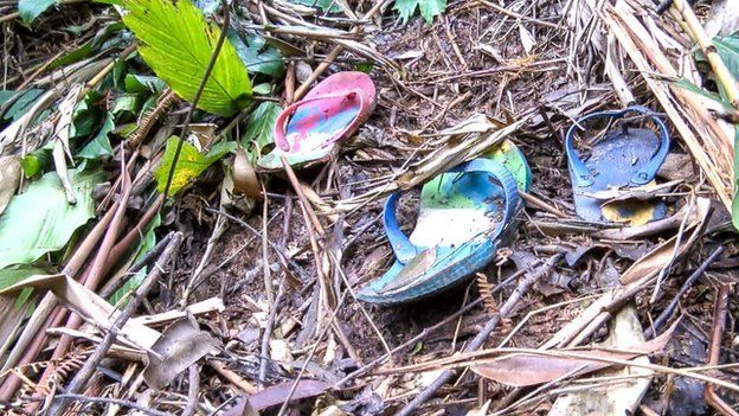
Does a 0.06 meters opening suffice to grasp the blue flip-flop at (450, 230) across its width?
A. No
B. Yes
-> A
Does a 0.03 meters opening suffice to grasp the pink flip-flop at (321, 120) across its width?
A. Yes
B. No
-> B
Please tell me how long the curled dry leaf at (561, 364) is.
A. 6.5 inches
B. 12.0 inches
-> A
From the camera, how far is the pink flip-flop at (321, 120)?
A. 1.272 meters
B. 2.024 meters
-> A
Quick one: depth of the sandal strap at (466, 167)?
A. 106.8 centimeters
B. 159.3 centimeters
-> A
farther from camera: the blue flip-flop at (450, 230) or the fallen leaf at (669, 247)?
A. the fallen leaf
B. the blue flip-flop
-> B
